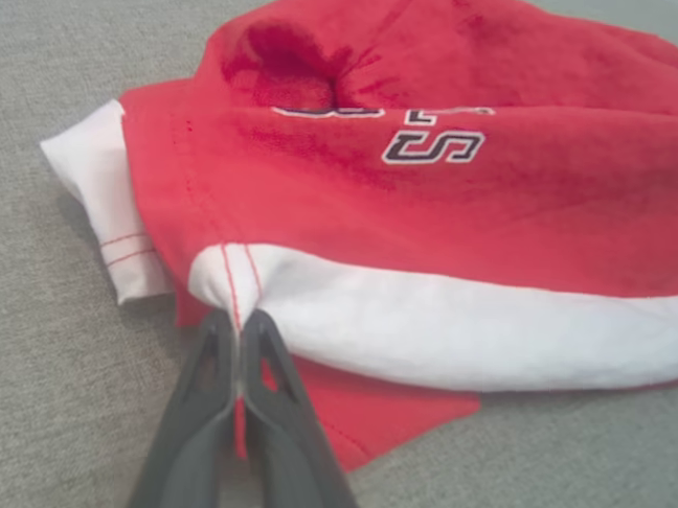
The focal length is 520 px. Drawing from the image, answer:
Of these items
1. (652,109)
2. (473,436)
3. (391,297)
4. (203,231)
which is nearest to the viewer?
(203,231)

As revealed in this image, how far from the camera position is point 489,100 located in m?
0.171

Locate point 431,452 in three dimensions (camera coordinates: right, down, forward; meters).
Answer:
(0.025, 0.054, 0.147)

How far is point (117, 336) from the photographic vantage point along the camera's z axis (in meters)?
0.129

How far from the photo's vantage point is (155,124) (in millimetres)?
129

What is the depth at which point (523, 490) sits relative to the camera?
0.502ft

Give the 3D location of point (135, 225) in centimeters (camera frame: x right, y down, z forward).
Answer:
(-5.1, -0.7, 12.3)

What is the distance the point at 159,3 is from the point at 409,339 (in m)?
0.200

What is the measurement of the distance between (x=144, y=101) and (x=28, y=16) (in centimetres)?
11.1

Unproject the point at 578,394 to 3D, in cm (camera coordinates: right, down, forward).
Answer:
(7.5, 4.5, 17.8)

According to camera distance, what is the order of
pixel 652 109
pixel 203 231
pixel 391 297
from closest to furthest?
pixel 203 231 → pixel 391 297 → pixel 652 109

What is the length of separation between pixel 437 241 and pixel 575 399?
7.2 centimetres

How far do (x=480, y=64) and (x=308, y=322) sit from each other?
4.24 inches

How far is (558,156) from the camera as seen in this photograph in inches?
6.21

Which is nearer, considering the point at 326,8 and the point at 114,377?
the point at 114,377

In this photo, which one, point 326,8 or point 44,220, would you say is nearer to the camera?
point 44,220

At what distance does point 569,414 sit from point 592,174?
0.074 m

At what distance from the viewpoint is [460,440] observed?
15.2 cm

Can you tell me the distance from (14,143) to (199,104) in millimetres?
68

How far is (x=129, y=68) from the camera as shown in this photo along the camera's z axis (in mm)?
193

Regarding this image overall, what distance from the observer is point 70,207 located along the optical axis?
145 millimetres

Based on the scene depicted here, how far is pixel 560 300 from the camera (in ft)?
0.546

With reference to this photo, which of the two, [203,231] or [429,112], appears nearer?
[203,231]
